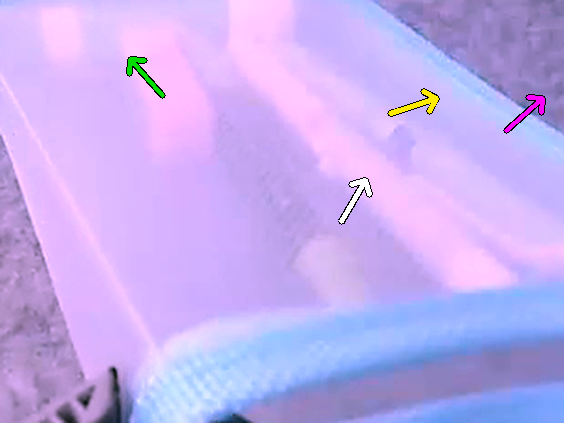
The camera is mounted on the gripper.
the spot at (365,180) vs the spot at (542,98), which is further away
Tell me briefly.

I think the spot at (542,98).

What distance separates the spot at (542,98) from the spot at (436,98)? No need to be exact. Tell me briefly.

Just about 7 cm.

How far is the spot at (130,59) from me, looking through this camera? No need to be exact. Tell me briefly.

The depth is 24 cm.

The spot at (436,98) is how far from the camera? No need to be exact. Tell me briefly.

The camera is 22 cm from the spot at (436,98).

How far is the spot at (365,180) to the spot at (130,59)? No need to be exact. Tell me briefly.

It comes to 9 cm.

